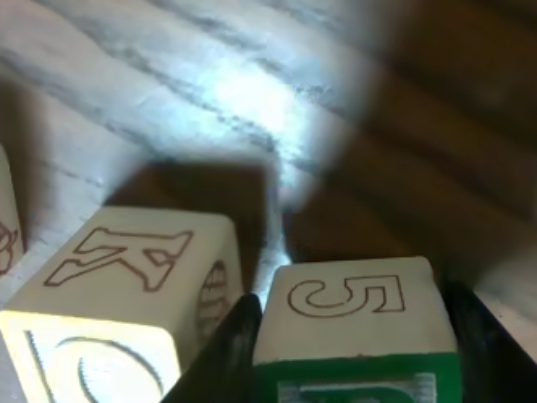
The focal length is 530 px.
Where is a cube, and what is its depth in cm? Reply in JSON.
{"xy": [356, 358], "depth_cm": 7.1}
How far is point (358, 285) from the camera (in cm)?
9.0
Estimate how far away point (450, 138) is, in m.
0.090
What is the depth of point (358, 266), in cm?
9.9
